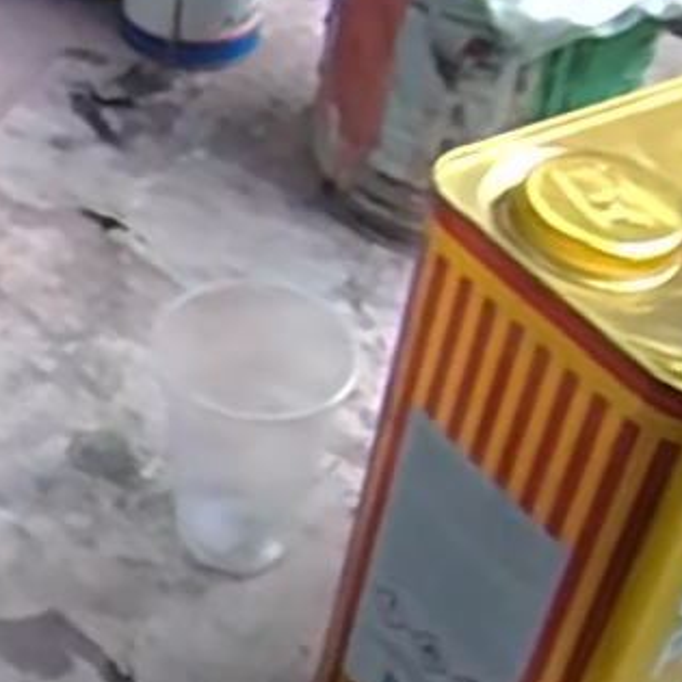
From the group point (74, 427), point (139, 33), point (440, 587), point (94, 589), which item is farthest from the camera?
point (139, 33)

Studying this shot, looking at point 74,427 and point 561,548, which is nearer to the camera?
point 561,548

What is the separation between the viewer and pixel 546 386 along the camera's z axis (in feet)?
1.26

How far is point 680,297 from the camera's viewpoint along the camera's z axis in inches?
15.19

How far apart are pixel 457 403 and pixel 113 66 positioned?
51.9 centimetres

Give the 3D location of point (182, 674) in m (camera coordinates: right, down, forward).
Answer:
(-0.059, 0.125, 0.578)

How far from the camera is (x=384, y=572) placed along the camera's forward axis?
474 millimetres

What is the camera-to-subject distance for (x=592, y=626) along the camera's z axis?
410 mm

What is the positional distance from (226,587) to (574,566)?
23.5cm

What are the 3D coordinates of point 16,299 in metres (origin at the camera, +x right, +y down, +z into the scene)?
(-0.154, -0.019, 0.721)

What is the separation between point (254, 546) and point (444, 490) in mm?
210

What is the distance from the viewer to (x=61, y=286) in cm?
73.3

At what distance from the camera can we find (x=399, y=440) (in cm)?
44.5

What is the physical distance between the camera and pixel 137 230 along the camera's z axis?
770 millimetres

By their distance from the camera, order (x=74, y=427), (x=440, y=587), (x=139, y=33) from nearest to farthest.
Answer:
(x=440, y=587) < (x=74, y=427) < (x=139, y=33)

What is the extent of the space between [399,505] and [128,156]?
413 millimetres

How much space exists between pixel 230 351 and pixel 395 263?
0.11 m

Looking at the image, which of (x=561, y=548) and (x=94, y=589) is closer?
(x=561, y=548)

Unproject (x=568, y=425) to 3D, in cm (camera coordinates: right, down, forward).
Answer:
(5.5, 2.0, 38.4)

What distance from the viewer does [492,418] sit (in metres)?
0.41

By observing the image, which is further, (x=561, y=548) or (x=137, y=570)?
(x=137, y=570)

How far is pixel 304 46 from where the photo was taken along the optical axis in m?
0.93

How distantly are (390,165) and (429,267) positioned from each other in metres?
0.36
